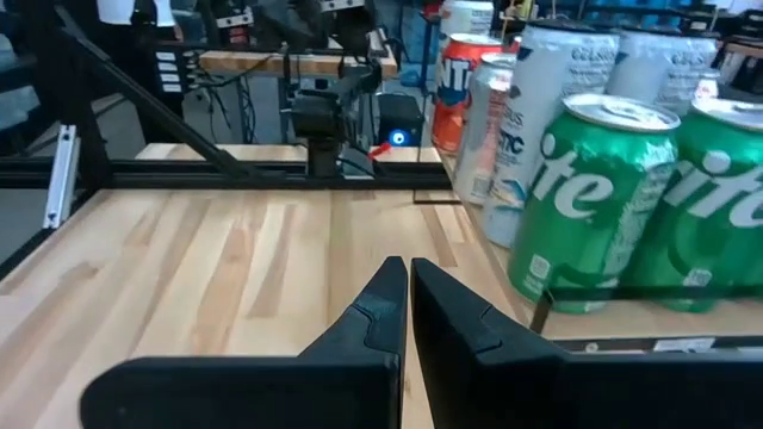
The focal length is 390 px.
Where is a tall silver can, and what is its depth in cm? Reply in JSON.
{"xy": [491, 78], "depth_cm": 29.2}
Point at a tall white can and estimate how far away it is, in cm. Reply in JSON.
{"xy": [568, 51], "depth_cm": 21.5}
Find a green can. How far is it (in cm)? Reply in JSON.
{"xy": [608, 160], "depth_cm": 18.0}
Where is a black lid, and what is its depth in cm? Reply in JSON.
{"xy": [554, 24], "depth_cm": 22.3}
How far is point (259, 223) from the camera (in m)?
0.564
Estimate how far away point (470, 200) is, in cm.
34.4
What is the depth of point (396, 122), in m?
2.027
